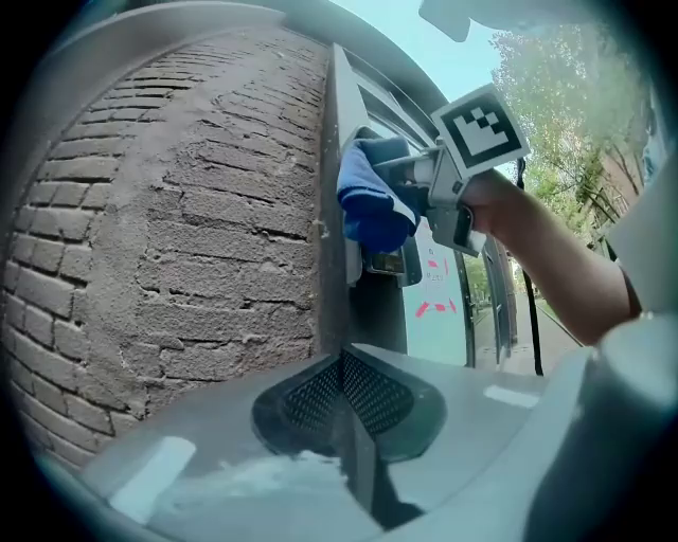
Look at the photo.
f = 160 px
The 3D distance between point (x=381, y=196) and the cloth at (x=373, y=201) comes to 0.9 cm.
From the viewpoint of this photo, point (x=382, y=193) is 14.2 cm away.
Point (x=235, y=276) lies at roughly 23.6 cm from the camera.
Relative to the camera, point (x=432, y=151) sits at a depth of 11.7 cm.
